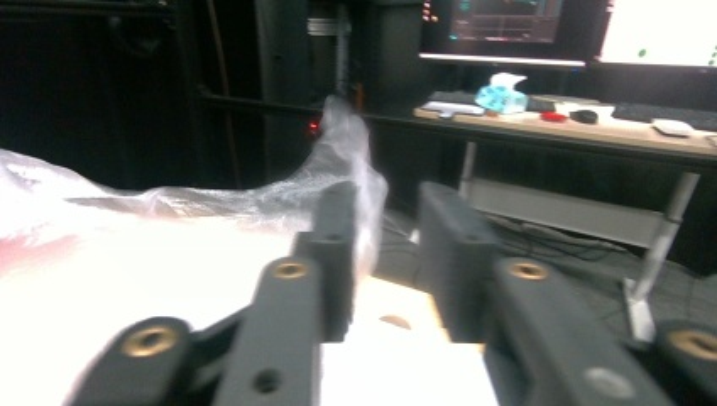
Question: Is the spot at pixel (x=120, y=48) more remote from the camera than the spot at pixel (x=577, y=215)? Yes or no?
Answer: No.

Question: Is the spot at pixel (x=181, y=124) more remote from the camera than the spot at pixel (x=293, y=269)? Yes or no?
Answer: Yes.

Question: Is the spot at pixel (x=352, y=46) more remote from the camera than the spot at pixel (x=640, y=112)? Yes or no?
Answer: Yes.

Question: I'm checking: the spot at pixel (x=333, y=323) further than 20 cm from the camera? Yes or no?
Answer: No.

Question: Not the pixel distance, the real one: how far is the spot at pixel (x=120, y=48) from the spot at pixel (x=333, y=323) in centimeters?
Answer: 154

